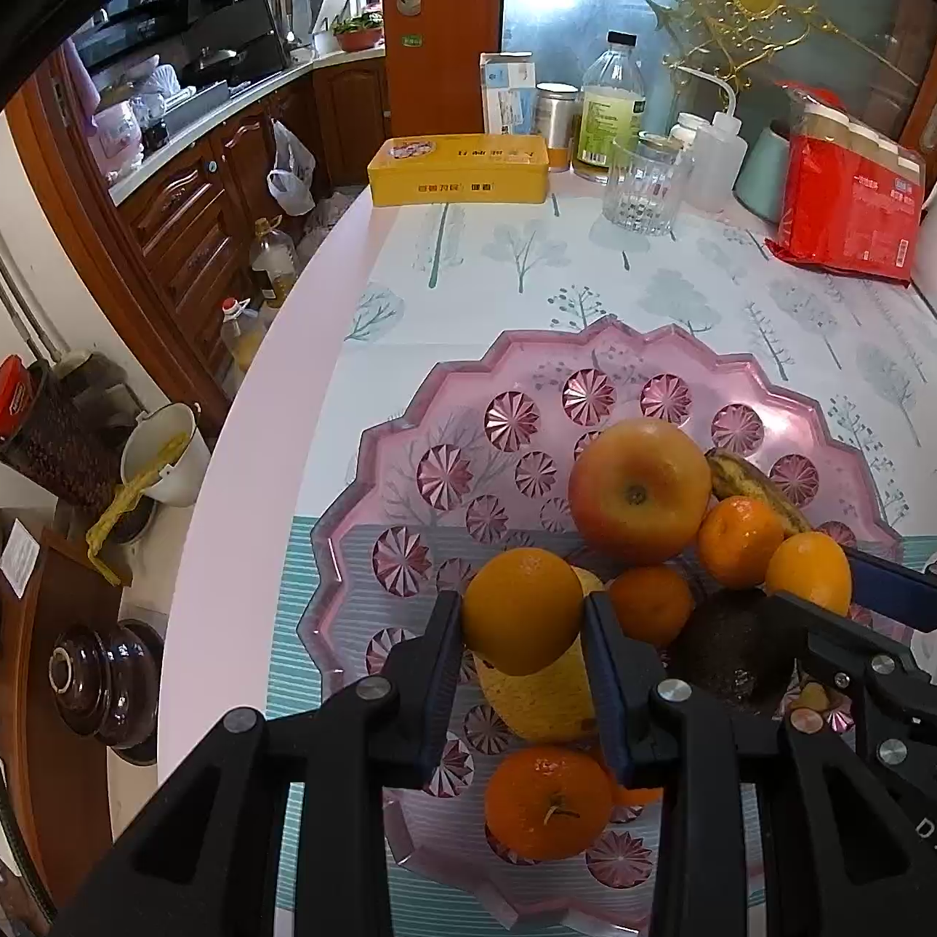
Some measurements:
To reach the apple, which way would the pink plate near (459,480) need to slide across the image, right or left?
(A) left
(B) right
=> B
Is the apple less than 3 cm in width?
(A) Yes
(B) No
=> B
